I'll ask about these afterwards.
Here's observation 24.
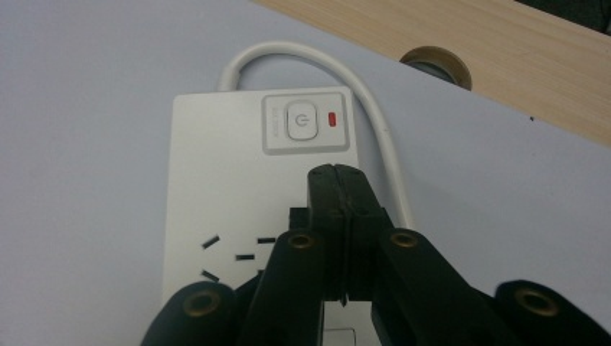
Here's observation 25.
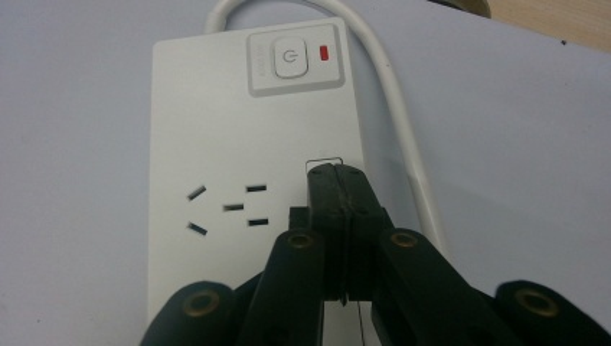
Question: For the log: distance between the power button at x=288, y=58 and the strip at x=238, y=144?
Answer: The Euclidean distance from the power button at x=288, y=58 to the strip at x=238, y=144 measures 1.6 in.

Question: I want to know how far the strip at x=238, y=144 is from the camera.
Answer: The range from the camera to the strip at x=238, y=144 is 4.9 in.

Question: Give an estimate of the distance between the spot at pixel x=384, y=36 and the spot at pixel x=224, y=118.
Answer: The 3D distance between the spot at pixel x=384, y=36 and the spot at pixel x=224, y=118 comes to 3.5 in.

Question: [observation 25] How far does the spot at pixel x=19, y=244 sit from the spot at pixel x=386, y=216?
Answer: The segment joining the spot at pixel x=386, y=216 and the spot at pixel x=19, y=244 has a length of 6.9 in.

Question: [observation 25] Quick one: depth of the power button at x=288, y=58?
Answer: The range from the camera to the power button at x=288, y=58 is 5.0 in.

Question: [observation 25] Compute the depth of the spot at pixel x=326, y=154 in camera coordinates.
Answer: The spot at pixel x=326, y=154 sits 4.7 in from the camera.

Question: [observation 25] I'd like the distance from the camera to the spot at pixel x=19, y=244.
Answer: The spot at pixel x=19, y=244 sits 5.9 in from the camera.

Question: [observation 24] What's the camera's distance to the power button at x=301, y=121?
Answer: Looking through the camera, the power button at x=301, y=121 is about 5.6 in away.

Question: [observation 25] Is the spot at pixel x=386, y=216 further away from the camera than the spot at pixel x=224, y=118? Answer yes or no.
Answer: No.

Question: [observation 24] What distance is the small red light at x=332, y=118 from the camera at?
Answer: The camera depth at the small red light at x=332, y=118 is 5.6 in.

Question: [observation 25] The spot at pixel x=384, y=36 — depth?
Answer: Along the camera's viewing axis, the spot at pixel x=384, y=36 is 6.0 in out.

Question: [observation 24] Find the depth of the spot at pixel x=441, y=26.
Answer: The estimated depth of the spot at pixel x=441, y=26 from the camera is 8.3 in.

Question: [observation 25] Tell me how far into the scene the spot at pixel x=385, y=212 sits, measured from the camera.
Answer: The estimated depth of the spot at pixel x=385, y=212 from the camera is 3.1 in.

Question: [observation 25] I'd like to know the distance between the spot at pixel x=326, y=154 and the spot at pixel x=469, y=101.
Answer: A straight line from the spot at pixel x=326, y=154 to the spot at pixel x=469, y=101 would be 2.9 in long.

